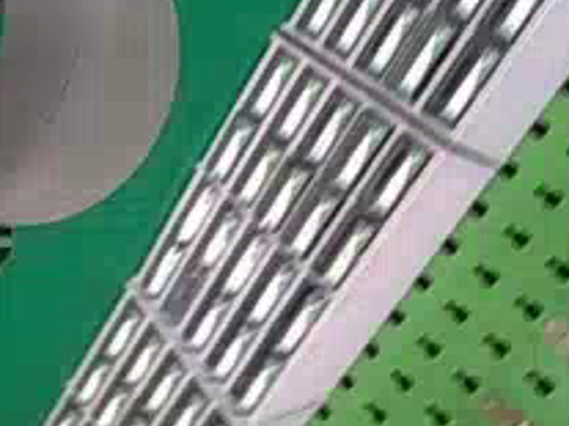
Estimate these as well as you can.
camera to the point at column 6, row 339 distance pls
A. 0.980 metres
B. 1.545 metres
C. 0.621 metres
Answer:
C
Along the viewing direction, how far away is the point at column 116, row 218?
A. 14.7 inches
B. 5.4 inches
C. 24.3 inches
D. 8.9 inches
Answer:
C
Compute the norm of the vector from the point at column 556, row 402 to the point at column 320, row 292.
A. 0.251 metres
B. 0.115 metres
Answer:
A
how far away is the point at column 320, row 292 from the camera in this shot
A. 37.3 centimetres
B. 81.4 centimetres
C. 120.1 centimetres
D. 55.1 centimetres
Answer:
D
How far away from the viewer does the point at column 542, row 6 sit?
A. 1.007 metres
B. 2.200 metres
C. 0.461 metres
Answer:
C
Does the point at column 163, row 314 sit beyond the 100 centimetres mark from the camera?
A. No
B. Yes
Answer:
A
